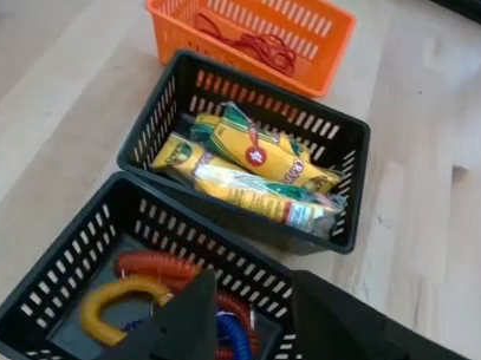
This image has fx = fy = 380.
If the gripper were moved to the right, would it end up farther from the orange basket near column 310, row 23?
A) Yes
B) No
B

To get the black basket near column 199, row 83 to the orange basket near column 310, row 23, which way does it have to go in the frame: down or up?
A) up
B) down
A

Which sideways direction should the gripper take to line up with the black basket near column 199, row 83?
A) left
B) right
A

